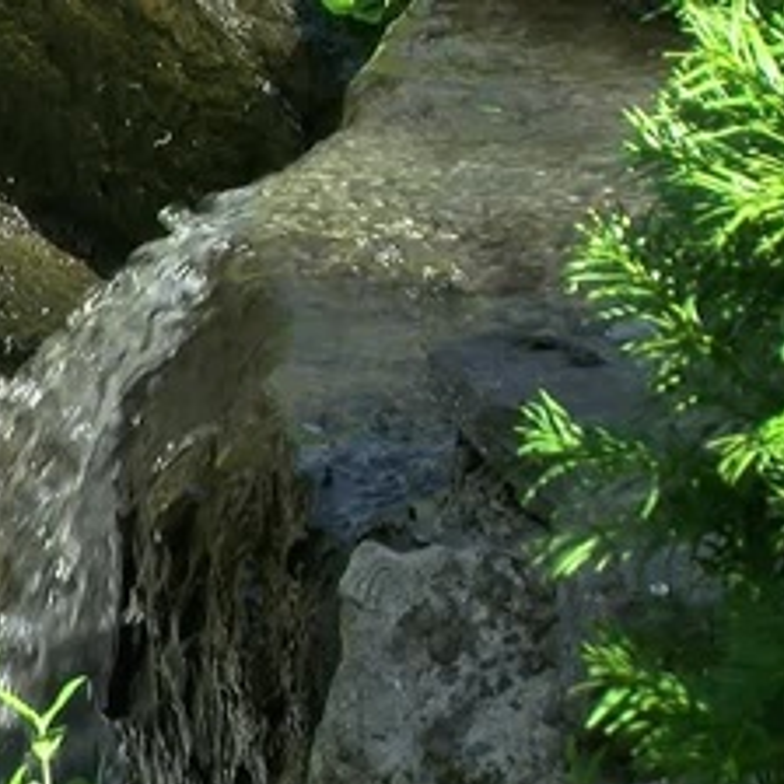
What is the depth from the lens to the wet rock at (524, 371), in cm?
419.5
